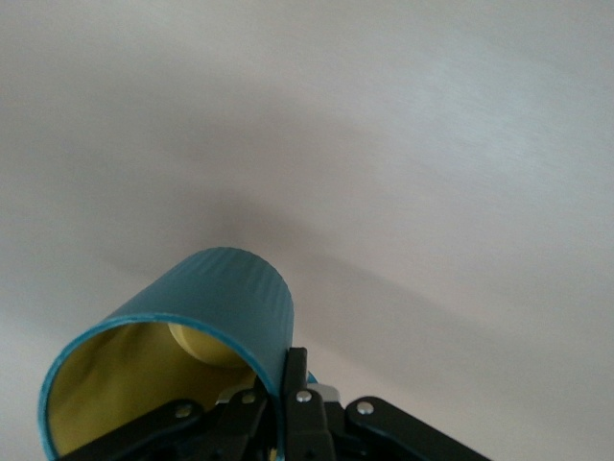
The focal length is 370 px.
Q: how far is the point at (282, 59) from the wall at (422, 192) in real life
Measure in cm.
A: 13 cm
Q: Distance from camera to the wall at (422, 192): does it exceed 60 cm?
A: No
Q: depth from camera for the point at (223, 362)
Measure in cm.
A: 22 cm
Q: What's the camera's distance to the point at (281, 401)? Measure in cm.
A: 13 cm
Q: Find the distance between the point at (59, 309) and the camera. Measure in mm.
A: 332 mm
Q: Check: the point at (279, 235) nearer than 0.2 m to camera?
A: No
